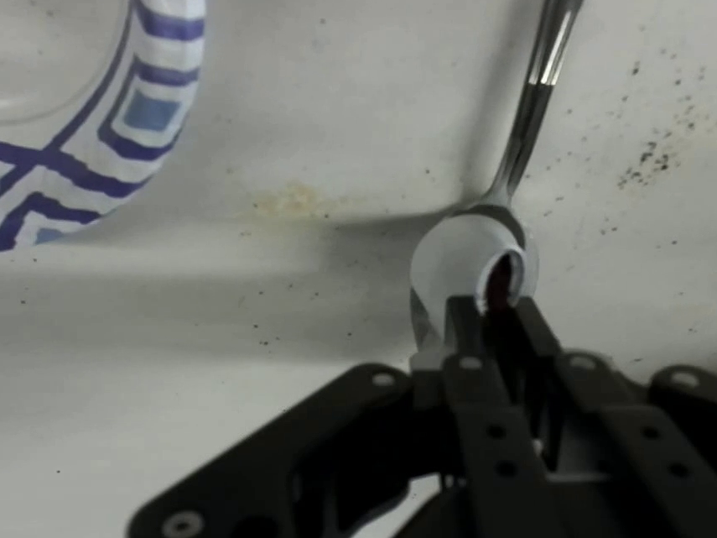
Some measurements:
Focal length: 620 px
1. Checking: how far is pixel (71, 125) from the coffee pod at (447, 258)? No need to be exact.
Approximately 4 inches.
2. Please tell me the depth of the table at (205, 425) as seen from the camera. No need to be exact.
11 inches from the camera.
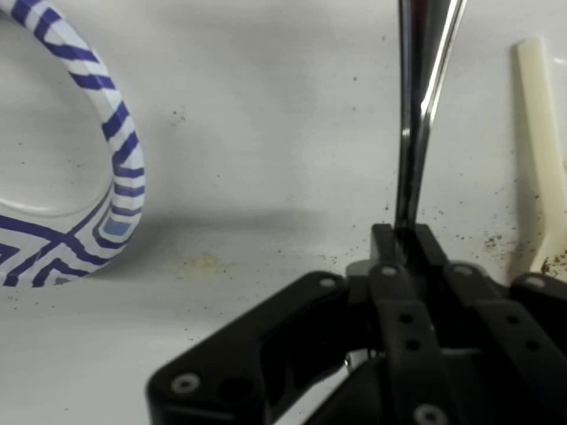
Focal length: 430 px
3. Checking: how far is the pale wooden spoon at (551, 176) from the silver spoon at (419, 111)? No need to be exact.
Approximately 4 inches.
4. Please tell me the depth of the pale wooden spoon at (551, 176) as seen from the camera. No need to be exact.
7 inches from the camera.
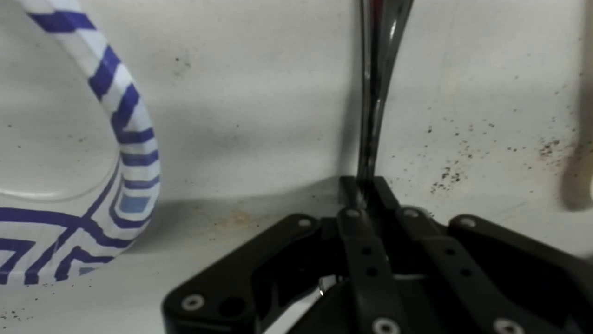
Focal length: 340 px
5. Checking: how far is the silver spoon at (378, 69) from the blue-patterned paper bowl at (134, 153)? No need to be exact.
Approximately 4 inches.
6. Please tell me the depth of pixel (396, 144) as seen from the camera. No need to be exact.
6 inches from the camera.
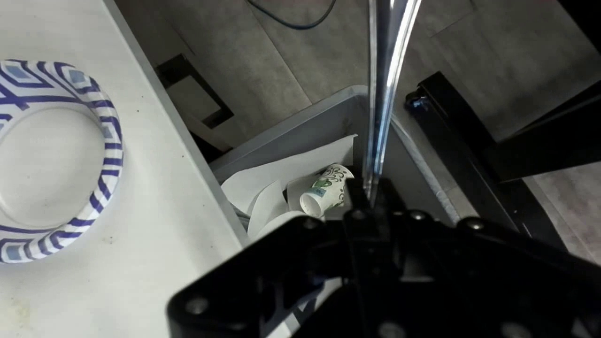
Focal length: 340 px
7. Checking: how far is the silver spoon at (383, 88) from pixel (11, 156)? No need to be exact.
Approximately 12 inches.
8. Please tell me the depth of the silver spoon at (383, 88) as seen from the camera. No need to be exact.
5 inches from the camera.
